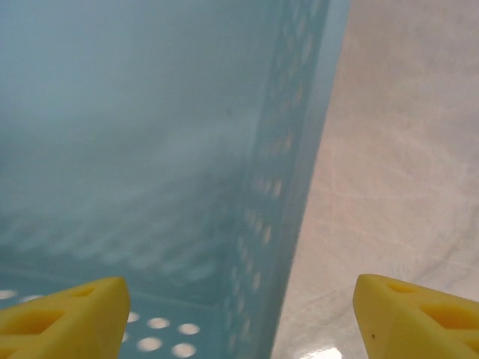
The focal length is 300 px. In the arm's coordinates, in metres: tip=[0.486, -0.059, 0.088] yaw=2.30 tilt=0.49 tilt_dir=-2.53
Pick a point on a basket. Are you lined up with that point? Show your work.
Basket: at (162, 123)
Going straight down, the gripper lands at: (233, 250)
Offset right in the picture ≈ -0.038 m
Offset up in the picture ≈ 0.069 m
Picture right, in the arm's axes = (cos(yaw), sin(yaw)) = (cos(2.30), sin(2.30)) = (-0.666, 0.746)
Picture up, in the arm's axes = (-sin(yaw), cos(yaw)) = (-0.746, -0.666)
Move = offset right * picture right + offset up * picture up = -0.038 * (-0.666, 0.746) + 0.069 * (-0.746, -0.666) = (-0.026, -0.074) m
New position = tip + move = (0.486, -0.059) + (-0.026, -0.074) = (0.460, -0.133) m
Length of the move = sqrt((-0.026)^2 + (-0.074)^2) = 0.078 m
Lined up (within 0.02 m)? 0.078 >= 0.02, so no
